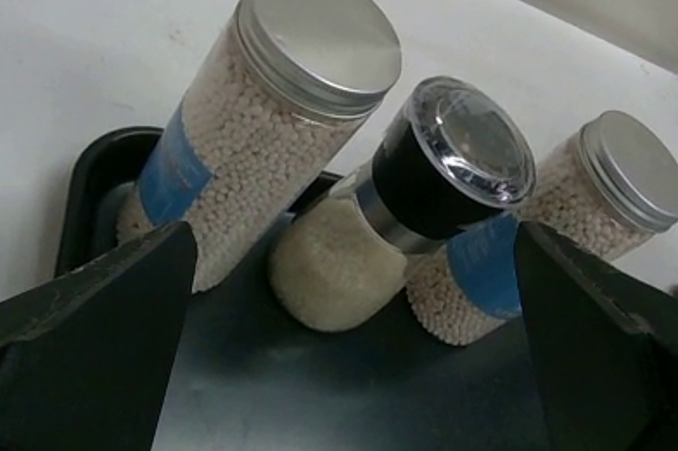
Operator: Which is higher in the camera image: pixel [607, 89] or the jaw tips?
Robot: pixel [607, 89]
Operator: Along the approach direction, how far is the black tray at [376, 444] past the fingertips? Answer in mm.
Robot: 16
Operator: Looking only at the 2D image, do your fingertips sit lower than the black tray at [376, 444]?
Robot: no
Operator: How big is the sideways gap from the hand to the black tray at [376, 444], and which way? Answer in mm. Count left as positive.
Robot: -6
